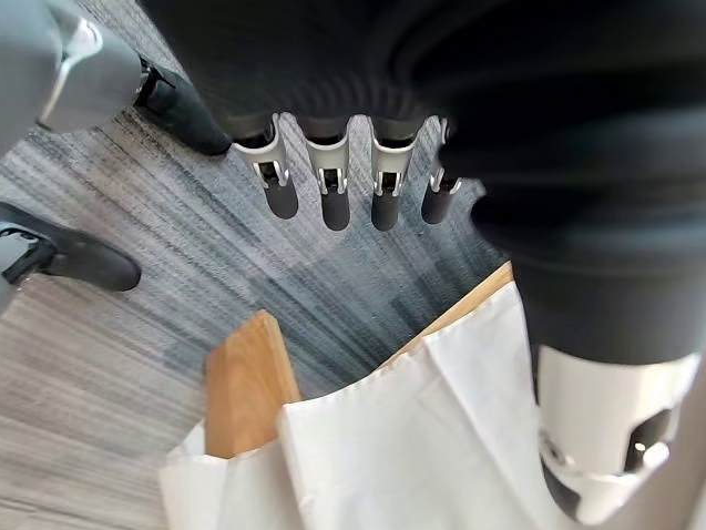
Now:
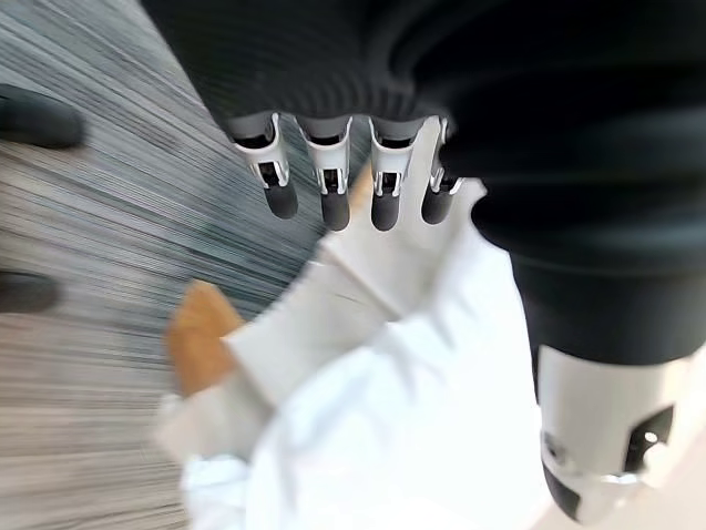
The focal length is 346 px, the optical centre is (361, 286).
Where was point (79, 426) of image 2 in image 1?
[87, 413]
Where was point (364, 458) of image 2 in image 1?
out of view
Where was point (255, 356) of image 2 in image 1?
[304, 442]
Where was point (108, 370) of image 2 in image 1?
[141, 368]
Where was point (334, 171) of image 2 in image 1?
on the gripper
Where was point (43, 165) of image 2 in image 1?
[180, 158]
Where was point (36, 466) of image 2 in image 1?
[28, 436]
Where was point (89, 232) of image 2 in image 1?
[191, 231]
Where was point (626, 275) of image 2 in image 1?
on the gripper
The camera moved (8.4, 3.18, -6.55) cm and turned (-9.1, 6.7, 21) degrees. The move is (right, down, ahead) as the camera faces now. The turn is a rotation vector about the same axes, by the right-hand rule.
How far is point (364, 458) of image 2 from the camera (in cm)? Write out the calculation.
Match in image 1: out of view, so can't triangulate
Depth: about 27.1 cm
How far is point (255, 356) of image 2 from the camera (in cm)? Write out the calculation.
Match in image 1: (304, 442)
Lens distortion: small
Corrected for the turn = (304, 442) rotated by (9.1, -6.7, -21) degrees = (315, 399)
Disparity in x = 315 - 255 = 60 px
Pixels from centre = 315 - 361 = -46 px
Depth = (focal length * move right - pixels from centre * move ahead) / disparity = (346 * 8.4 - (-46) * (-6.55)) / 60 = (2906.4 - 301.3) / 60 = 2605.1 / 60 = 43.4 cm
